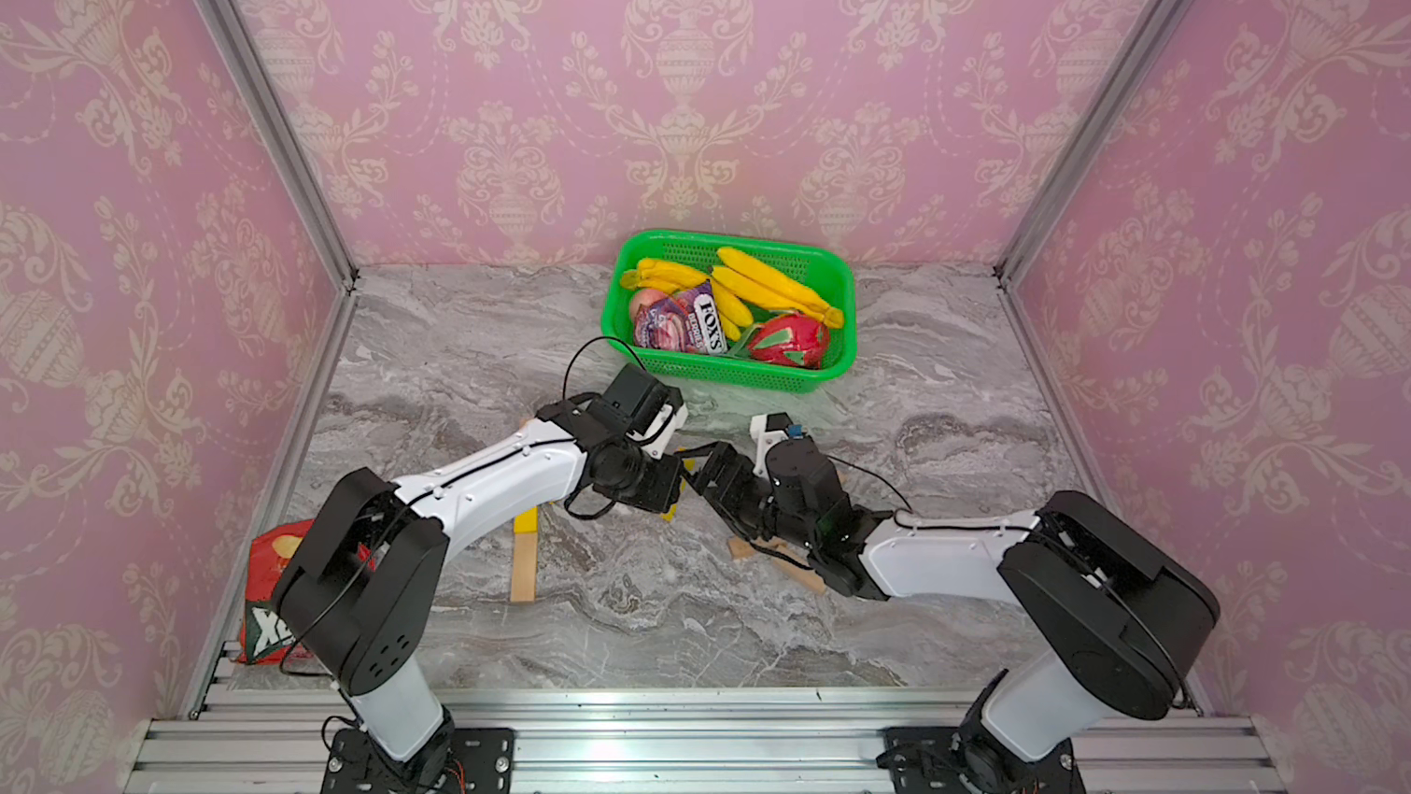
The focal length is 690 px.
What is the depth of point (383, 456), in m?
1.001
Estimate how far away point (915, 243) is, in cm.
122.5
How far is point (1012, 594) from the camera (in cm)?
49.1
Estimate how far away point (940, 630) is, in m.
0.849
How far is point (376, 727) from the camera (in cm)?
58.5
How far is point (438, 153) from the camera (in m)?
1.077
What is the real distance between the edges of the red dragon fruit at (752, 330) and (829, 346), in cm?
11.5
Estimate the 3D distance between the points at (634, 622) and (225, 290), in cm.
69.0
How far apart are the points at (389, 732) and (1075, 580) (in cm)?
55.4
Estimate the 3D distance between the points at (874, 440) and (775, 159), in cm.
45.2
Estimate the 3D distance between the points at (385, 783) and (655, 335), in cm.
63.9
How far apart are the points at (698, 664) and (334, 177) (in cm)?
90.2
